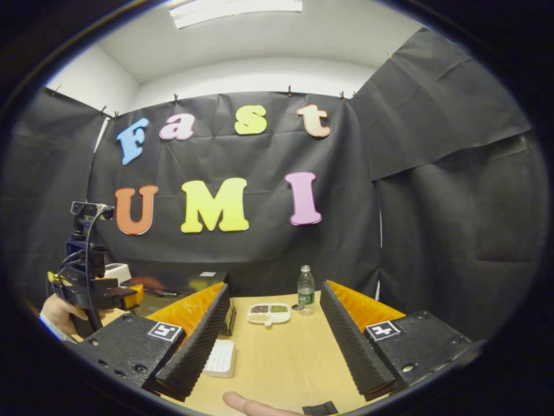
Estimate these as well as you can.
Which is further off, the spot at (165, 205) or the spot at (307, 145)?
the spot at (307, 145)
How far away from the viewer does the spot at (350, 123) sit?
42.6 inches
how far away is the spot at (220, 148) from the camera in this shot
39.2 inches
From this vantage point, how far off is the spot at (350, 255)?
37.1 inches
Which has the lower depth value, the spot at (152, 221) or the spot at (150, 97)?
the spot at (152, 221)
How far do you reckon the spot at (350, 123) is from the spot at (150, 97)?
63.4 inches
